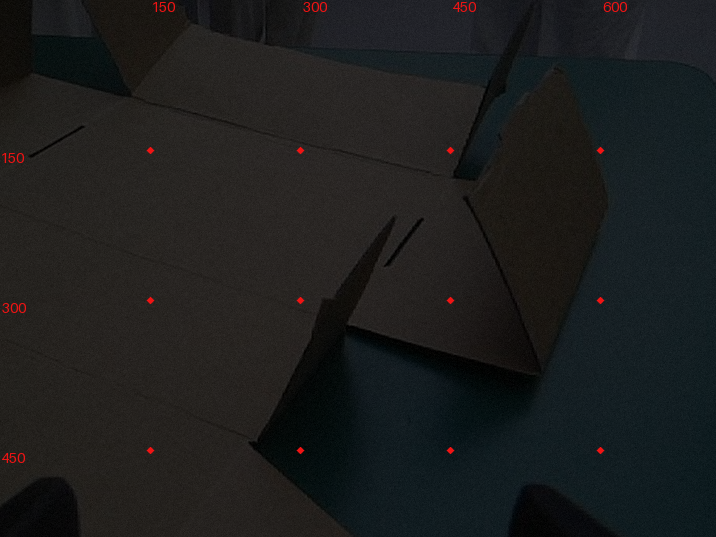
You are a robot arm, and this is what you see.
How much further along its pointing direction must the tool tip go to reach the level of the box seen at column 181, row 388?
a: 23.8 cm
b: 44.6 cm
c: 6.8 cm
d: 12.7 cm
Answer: a
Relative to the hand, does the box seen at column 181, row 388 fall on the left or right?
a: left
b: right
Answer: a
